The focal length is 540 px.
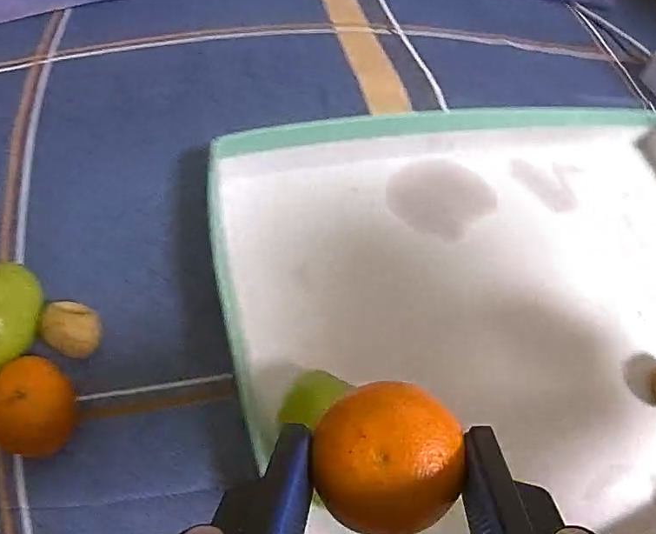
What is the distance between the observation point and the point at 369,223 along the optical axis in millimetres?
256

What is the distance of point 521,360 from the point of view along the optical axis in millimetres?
228

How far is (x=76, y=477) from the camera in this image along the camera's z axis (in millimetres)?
184

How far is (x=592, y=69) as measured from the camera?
36.5 cm

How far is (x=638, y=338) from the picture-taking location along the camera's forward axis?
0.789ft

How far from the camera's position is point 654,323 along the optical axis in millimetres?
246

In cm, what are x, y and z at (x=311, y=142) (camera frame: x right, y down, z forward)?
(-0.9, -6.0, 25.3)

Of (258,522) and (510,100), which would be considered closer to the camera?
(258,522)

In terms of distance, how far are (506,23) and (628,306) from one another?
0.251 m

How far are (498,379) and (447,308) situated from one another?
0.130ft

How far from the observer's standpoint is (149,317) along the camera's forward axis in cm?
22.2

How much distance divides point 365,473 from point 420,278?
0.155m

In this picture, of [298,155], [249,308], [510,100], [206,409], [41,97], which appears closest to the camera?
[206,409]

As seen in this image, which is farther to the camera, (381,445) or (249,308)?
(249,308)

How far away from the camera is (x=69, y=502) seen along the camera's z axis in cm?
17.8

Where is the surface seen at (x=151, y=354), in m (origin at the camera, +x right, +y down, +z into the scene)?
(-0.075, 0.036, 0.214)

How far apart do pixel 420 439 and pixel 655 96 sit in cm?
40.9

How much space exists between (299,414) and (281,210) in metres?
0.109

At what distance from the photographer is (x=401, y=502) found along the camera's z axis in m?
0.095

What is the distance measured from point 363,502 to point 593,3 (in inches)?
19.89

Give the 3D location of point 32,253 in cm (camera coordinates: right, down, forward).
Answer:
(-14.3, -0.8, 22.9)

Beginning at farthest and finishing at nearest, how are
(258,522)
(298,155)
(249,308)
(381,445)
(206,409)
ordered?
(298,155) > (249,308) > (206,409) > (381,445) > (258,522)

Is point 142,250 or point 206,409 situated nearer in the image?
point 206,409
